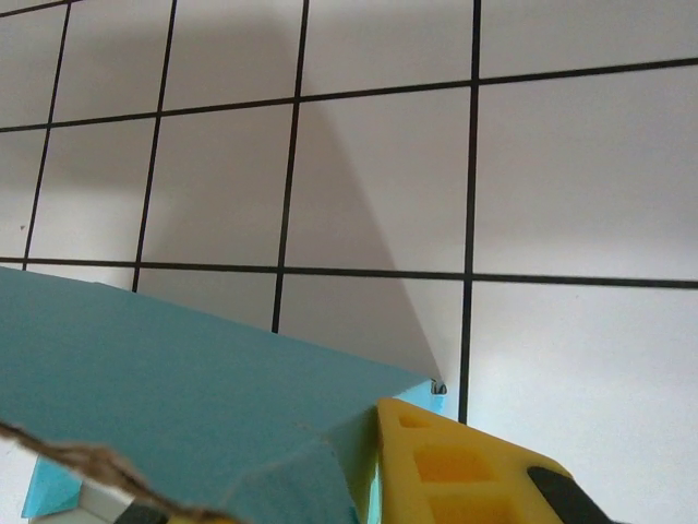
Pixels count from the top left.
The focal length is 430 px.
Depth to the spot at (x=576, y=27), please. In metres, please. -> Approximately 0.207 m
What's the distance to the spot at (x=496, y=164) from the camera position, in metres? -> Approximately 0.210 m
the spot at (x=94, y=79) further than 0.8 m from cam -> No
Which is farther from the spot the photo was taken from, the spot at (x=202, y=66) or the spot at (x=675, y=480)? -> The spot at (x=202, y=66)
is the spot at (x=385, y=325) closer than 0.09 m to the camera -> No
